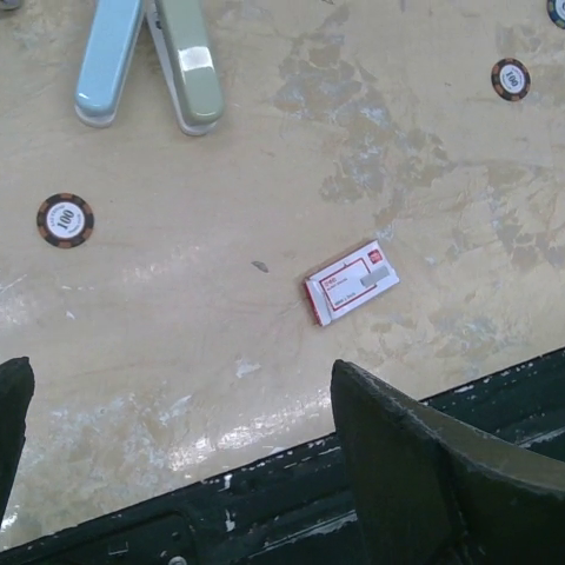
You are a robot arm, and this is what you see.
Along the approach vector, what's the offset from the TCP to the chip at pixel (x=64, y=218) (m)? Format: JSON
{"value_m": 0.20}

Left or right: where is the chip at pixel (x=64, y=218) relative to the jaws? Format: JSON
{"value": "left"}

